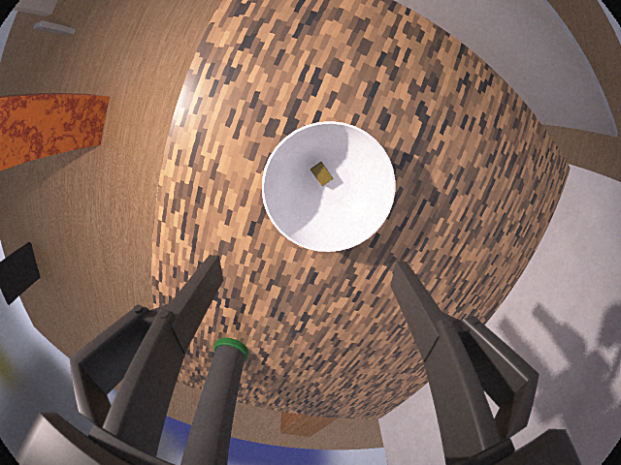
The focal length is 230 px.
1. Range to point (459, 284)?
457 mm.
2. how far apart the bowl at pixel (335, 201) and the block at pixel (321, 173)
55 mm.
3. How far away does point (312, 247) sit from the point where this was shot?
342 mm.
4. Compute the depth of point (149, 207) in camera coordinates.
1156 mm.
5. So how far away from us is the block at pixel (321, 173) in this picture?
341 mm.
